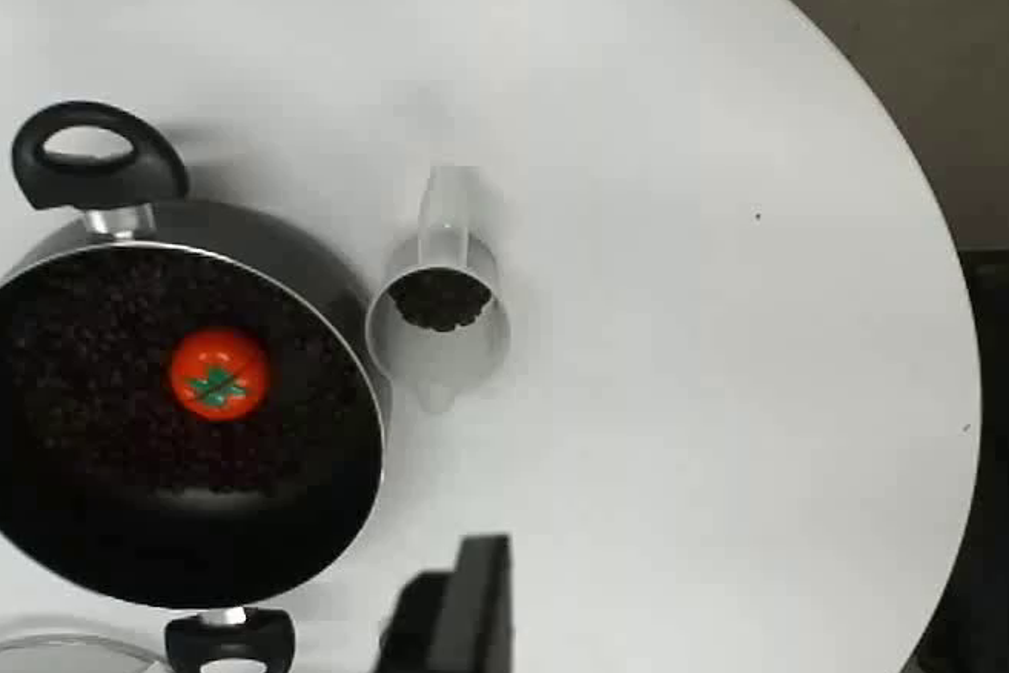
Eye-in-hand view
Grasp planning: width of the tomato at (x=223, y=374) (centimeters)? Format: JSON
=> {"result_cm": 6.1}
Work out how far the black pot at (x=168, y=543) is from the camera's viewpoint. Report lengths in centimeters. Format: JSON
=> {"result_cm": 75.7}
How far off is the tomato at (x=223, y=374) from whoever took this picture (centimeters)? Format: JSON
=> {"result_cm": 70.3}
